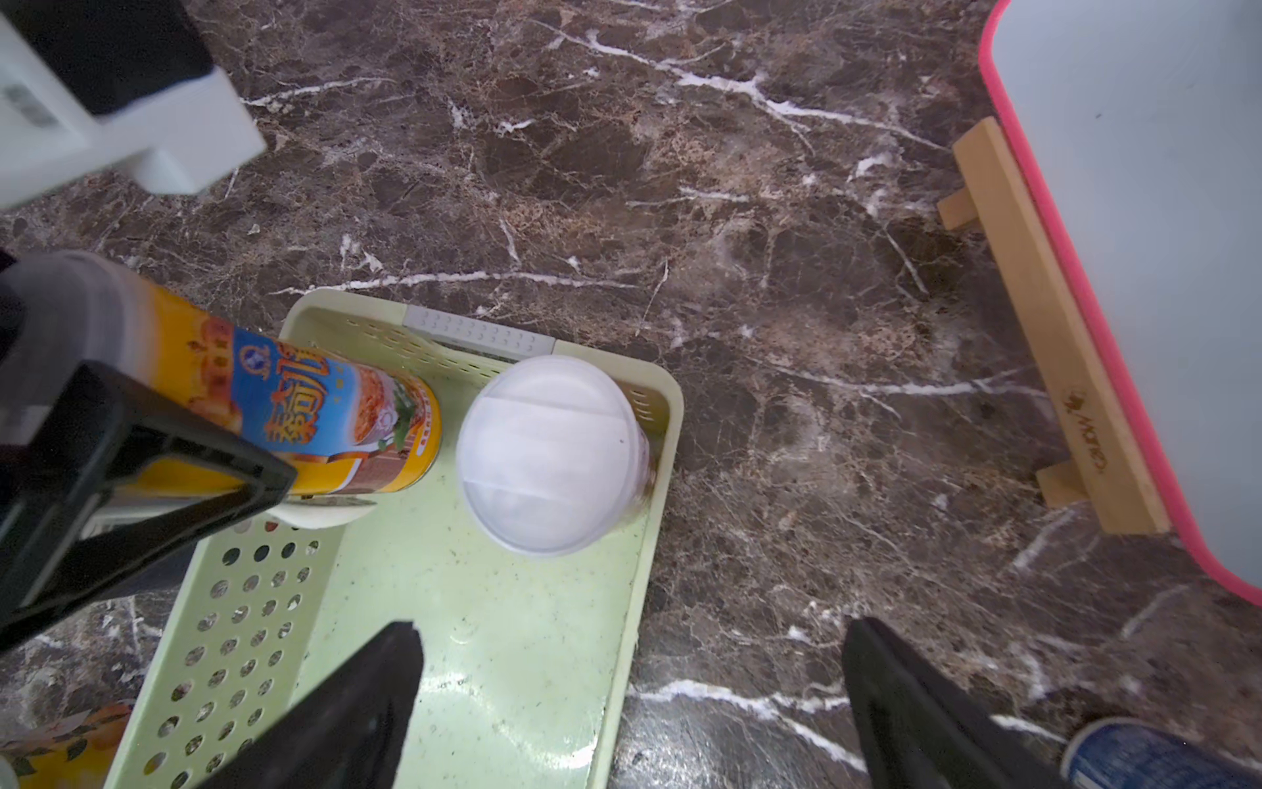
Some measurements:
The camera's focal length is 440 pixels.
Width-wise, the white-lidded can at (554, 458) comes in at 65 millimeters.
Between the white-lidded can at (554, 458) and the basket at (528, 626), the object deeper in the scene is the basket.
